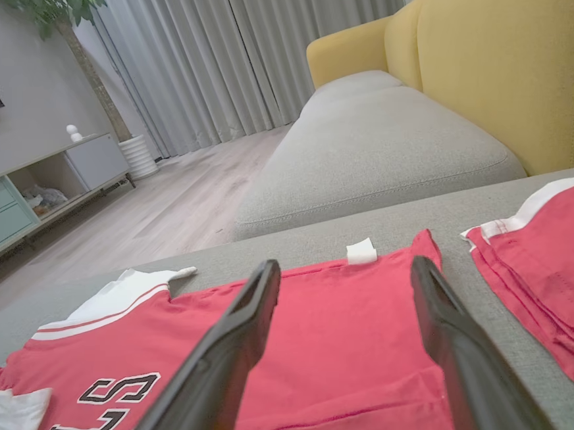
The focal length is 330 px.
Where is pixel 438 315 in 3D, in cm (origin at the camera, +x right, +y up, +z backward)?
(3.7, -2.5, -7.4)

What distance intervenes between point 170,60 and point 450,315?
13.094 feet

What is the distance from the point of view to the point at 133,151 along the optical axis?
3189 mm

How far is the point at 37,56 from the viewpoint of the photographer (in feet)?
9.419

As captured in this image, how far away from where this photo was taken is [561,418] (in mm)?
126

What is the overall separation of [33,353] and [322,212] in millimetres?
410

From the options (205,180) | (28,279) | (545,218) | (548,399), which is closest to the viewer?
(548,399)

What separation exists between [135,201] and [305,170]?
218.8 centimetres

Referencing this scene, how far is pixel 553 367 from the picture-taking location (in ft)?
0.479

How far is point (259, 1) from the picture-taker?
3209 millimetres

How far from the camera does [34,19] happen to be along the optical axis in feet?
9.207

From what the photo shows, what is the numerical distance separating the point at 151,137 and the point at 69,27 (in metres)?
1.211

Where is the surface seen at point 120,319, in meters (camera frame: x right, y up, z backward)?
(-0.162, -0.104, -0.339)

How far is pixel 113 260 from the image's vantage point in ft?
5.353

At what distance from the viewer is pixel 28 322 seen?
0.446 m

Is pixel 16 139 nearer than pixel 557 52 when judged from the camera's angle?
No

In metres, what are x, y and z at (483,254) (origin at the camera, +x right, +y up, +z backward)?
(0.152, -0.030, -0.231)

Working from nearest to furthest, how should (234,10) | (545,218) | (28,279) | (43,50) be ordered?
(545,218) → (28,279) → (43,50) → (234,10)

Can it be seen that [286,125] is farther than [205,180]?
Yes

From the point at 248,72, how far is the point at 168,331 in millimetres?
3549

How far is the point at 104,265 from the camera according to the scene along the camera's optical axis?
1.607 meters

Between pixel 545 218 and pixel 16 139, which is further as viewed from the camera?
pixel 16 139

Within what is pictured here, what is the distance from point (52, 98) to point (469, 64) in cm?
315.3
